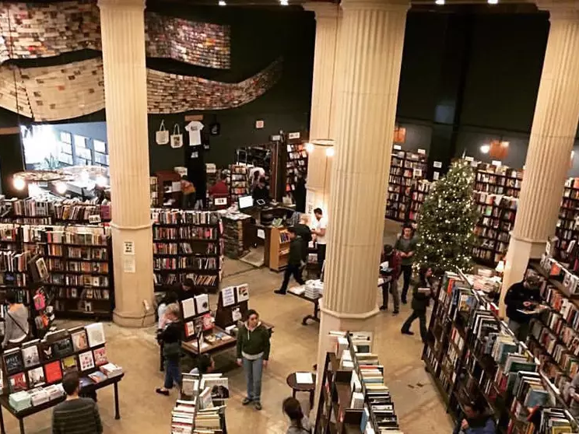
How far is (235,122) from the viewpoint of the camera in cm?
1696

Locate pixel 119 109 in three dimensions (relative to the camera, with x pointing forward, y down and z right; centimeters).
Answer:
(898, -174, -274)

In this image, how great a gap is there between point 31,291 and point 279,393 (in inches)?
167

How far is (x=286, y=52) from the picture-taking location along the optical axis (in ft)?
57.8

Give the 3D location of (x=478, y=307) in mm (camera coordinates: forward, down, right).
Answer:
(7814, 1238, 2583)

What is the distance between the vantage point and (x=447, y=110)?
16287mm

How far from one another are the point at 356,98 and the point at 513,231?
17.6 feet

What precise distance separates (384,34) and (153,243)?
6.68 m

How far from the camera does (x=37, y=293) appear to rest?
8.59m

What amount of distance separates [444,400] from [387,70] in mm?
4796

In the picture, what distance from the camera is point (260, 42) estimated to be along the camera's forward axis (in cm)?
1690

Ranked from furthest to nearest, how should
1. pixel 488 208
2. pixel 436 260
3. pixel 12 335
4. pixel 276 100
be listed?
pixel 276 100 → pixel 488 208 → pixel 436 260 → pixel 12 335

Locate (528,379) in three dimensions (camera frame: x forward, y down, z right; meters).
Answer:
(6.37, 1.80, 2.65)

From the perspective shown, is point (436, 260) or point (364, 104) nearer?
point (364, 104)

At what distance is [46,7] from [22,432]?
9.44 meters

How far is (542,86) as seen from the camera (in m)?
9.63

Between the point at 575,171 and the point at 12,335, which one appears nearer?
the point at 12,335

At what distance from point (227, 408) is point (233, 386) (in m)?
0.53

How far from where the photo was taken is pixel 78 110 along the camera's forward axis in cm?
1346

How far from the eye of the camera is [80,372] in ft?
23.5

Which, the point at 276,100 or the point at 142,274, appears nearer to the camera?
the point at 142,274

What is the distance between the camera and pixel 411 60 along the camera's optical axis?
17126 millimetres

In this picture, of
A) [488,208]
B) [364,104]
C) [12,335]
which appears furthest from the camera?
[488,208]
